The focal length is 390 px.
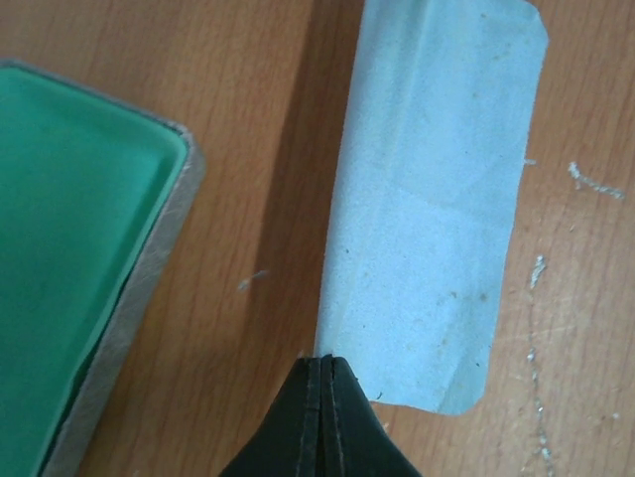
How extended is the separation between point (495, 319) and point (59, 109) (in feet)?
0.482

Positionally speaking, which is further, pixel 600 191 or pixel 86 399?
pixel 600 191

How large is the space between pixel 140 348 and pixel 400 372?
0.259 feet

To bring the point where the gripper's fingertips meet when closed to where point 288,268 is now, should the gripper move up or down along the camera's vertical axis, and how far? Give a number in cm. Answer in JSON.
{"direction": "up", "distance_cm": 2.6}

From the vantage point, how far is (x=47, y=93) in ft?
0.369

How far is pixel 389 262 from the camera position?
105 millimetres

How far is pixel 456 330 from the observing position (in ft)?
0.362

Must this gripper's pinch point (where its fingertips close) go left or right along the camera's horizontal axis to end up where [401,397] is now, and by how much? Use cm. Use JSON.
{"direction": "right", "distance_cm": 2.3}

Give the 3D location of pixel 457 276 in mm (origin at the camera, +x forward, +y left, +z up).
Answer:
(111, -41, -11)

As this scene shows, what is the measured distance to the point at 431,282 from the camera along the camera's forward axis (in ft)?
0.356

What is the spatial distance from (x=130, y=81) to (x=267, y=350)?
0.098m

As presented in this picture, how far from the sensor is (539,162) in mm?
125

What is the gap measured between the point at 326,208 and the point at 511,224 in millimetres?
58

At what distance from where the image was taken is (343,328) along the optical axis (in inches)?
3.95

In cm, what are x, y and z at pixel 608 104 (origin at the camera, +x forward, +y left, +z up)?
(12.7, -9.8, 4.5)

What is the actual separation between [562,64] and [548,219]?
5.3cm

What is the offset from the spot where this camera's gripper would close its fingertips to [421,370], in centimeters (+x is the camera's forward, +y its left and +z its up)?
(1.5, -2.9, -0.2)

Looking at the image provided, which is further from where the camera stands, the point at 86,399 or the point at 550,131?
the point at 550,131

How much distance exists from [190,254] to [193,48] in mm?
68

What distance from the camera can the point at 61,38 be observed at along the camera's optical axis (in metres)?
0.127

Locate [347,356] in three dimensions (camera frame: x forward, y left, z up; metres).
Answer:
(0.102, -0.009, -0.030)

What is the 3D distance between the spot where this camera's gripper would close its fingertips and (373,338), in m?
0.019

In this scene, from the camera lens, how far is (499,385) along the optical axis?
0.394 feet

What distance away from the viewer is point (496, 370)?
0.395 ft
